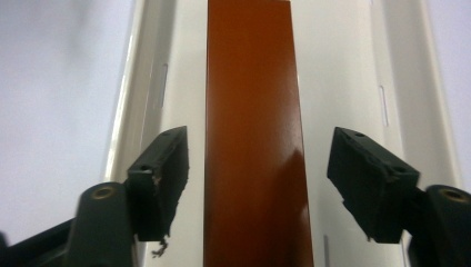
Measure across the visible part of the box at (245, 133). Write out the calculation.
Physical span ~ 4.6 cm
Edge pixels: (207, 133), (301, 133)
Apparent span = 301 - 207 = 94 px
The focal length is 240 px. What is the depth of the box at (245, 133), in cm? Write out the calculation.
Distance from the camera = focal length * physical span / apparent span = 240 * 4.6 / 94 = 11.7 cm
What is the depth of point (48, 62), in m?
0.171
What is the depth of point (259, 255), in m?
0.103
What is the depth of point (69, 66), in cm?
17.3
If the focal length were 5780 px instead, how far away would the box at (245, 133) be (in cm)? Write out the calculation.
Distance from the camera = focal length * physical span / apparent span = 5780 * 4.6 / 94 = 282.9 cm
